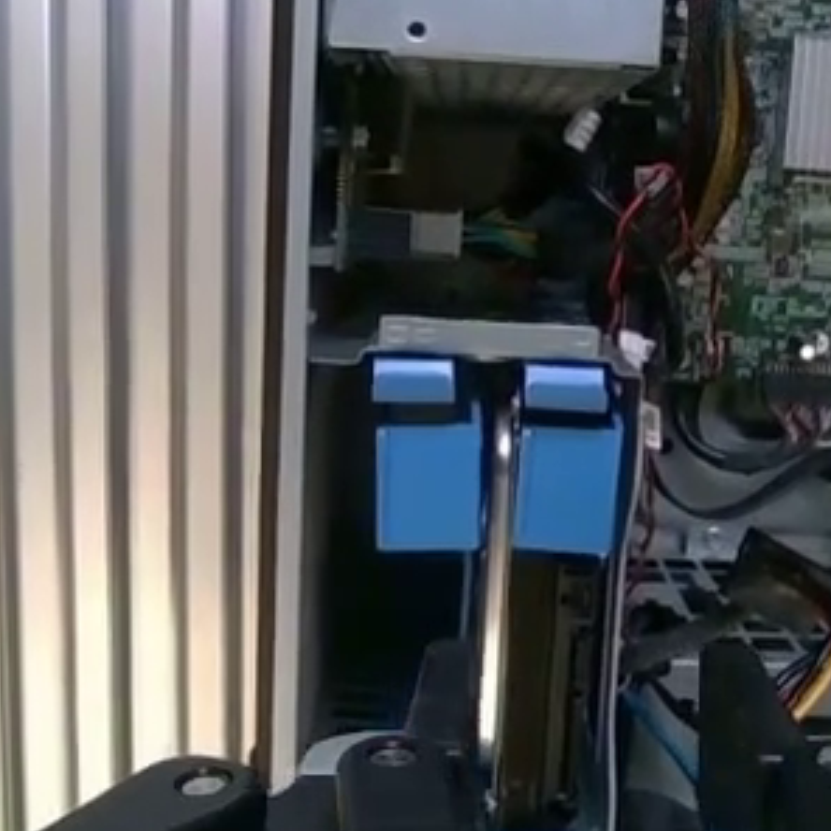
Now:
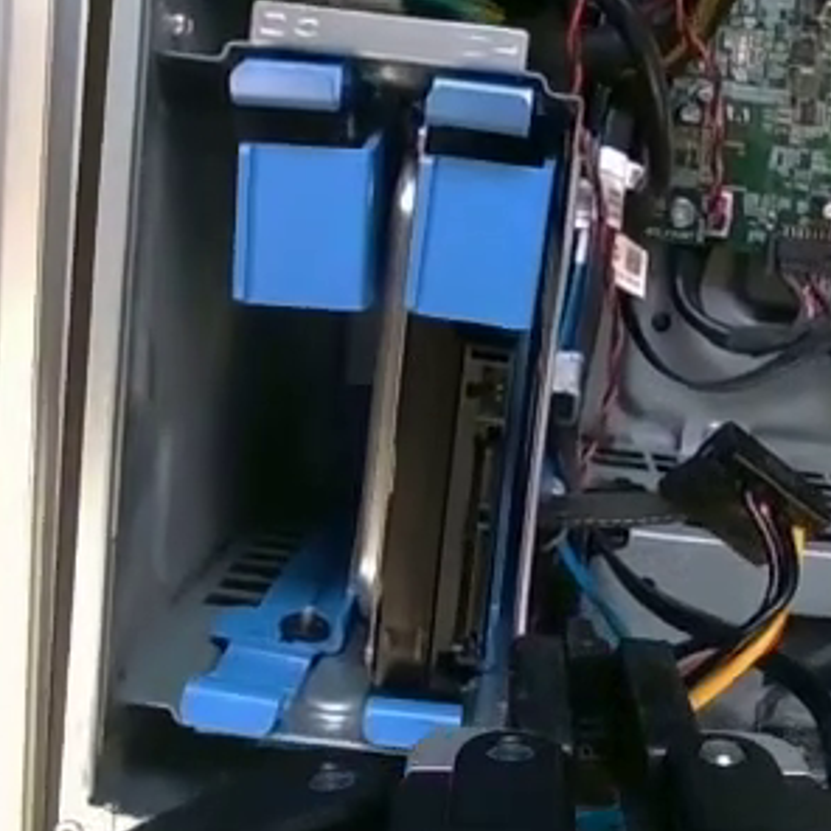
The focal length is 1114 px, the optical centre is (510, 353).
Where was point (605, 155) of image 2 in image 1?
[626, 341]
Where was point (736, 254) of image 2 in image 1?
[726, 386]
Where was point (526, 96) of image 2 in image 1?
[600, 376]
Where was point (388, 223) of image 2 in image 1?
[489, 467]
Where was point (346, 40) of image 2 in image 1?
[454, 342]
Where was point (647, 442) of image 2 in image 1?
[657, 548]
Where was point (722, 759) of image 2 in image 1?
on the gripper
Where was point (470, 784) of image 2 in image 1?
on the gripper
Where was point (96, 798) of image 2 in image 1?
out of view
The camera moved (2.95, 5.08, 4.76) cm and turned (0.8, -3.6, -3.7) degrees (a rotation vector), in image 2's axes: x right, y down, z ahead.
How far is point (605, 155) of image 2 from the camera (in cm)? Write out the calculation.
In image 1: (626, 341)
Lens distortion: small
With the camera's turn undone = (626, 341) rotated by (-0.8, 3.6, 3.7) degrees = (697, 366)
Disparity in y = 366 − 155 = 211 px
Pixels from centre = 366 − 353 = 13 px
Depth = (focal length × move down − pixels from centre × move ahead) / disparity = (1114 × 5.08 − 13 × 4.76) / 211 = (5659.12 − 61.88) / 211 = 5597.24 / 211 = 26.5 cm
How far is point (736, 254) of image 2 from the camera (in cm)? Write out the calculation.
In image 1: (726, 386)
Lens distortion: small
With the camera's turn undone = (726, 386) rotated by (-0.8, 3.6, 3.7) degrees = (797, 419)
Disparity in y = 419 − 254 = 165 px
Pixels from centre = 419 − 353 = 66 px
Depth = (focal length × move down − pixels from centre × move ahead) / disparity = (1114 × 5.08 − 66 × 4.76) / 165 = (5659.12 − 314.16) / 165 = 5344.96 / 165 = 32.4 cm
